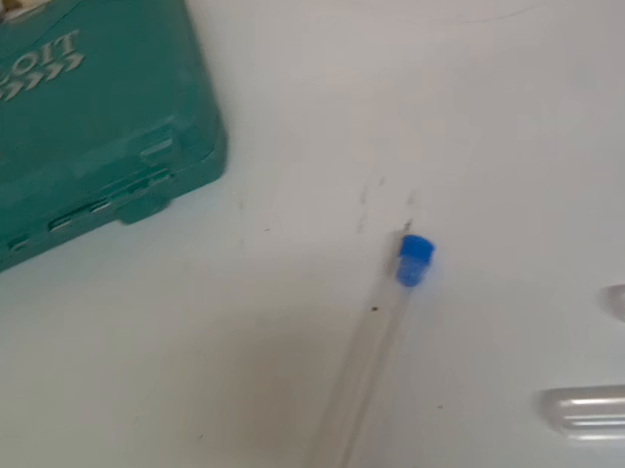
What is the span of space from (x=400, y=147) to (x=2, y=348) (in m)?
0.247

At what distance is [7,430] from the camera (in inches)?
10.04

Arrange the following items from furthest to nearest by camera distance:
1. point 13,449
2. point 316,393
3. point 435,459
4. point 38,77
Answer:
point 38,77, point 13,449, point 316,393, point 435,459

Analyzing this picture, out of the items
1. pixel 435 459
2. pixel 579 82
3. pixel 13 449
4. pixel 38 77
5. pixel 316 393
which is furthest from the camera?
pixel 38 77

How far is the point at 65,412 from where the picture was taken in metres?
0.252

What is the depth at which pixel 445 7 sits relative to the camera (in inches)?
12.60

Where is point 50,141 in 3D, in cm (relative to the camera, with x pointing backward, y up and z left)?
(-26.6, 4.7, 14.2)

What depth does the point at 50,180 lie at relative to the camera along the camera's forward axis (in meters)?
0.256

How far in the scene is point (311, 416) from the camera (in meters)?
0.223

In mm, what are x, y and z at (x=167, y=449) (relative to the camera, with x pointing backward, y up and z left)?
(-231, -93, 67)

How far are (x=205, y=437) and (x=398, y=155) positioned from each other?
0.167 meters

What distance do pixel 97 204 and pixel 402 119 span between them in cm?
17.6

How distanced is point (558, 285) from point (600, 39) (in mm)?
145

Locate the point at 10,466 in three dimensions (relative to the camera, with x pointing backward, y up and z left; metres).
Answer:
(-0.246, -0.108, 0.150)

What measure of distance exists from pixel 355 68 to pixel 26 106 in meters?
0.198

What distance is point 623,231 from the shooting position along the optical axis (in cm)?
23.0

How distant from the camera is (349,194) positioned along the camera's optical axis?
0.272 metres

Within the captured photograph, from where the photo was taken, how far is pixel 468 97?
0.929ft

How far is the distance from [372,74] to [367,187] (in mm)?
78

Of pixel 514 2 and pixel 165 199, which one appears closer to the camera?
pixel 165 199

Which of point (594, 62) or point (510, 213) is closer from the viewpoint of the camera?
point (510, 213)

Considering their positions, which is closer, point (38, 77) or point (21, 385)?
point (21, 385)

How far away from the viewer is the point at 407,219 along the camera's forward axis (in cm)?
25.7
